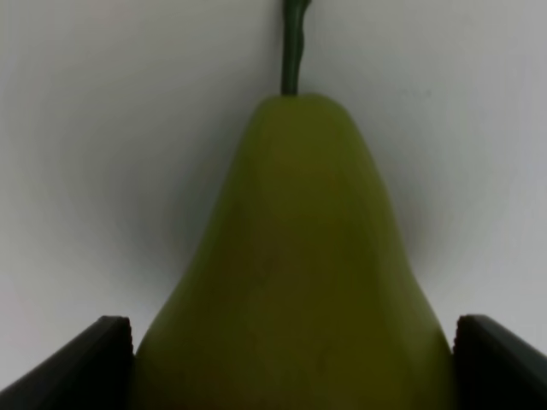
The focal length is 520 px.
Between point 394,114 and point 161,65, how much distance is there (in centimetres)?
5.7

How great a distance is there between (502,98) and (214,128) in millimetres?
69

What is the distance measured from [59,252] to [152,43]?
6.9cm

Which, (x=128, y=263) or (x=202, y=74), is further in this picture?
(x=128, y=263)

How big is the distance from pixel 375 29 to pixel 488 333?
0.07 m

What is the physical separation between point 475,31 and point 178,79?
0.224ft

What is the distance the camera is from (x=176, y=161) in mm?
135

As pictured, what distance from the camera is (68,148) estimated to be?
134 mm

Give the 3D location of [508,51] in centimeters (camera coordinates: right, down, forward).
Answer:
(5.2, -3.4, 11.8)

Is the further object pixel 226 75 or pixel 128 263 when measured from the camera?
pixel 128 263

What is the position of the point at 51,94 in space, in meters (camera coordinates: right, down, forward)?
(-0.054, -0.026, 0.127)

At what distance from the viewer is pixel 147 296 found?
0.517 ft

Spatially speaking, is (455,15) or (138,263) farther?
(138,263)

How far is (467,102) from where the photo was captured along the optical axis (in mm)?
124

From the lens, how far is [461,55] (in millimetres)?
119

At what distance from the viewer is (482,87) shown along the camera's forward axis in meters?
0.12

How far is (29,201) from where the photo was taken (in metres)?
0.14

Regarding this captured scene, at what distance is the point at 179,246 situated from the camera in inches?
5.82

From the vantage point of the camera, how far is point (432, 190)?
0.446ft

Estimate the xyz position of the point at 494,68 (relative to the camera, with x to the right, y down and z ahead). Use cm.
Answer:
(5.0, -3.0, 12.0)

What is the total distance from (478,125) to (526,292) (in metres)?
0.06
